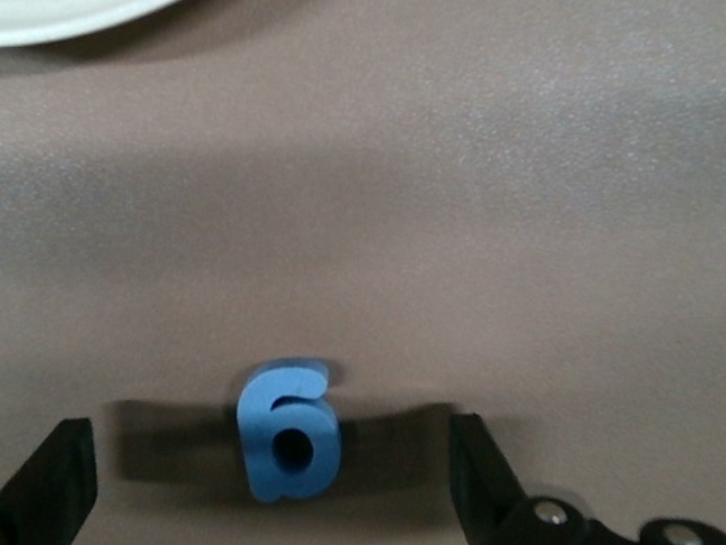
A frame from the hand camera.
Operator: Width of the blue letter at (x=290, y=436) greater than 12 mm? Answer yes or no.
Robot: yes
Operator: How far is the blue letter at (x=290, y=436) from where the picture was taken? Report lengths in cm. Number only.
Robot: 15.0
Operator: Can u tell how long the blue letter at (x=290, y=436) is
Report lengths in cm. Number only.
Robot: 3.3
